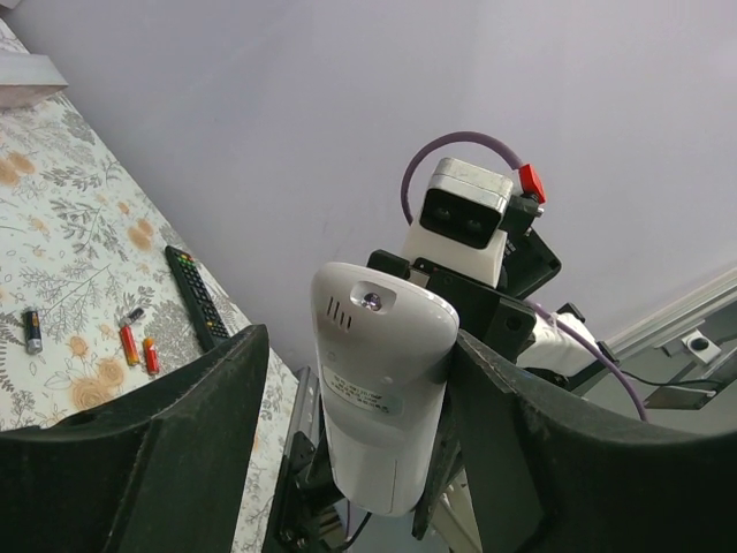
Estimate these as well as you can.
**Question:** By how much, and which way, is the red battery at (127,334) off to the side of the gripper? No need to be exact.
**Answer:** left: 10 inches

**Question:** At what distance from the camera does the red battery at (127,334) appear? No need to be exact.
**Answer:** ~19 inches

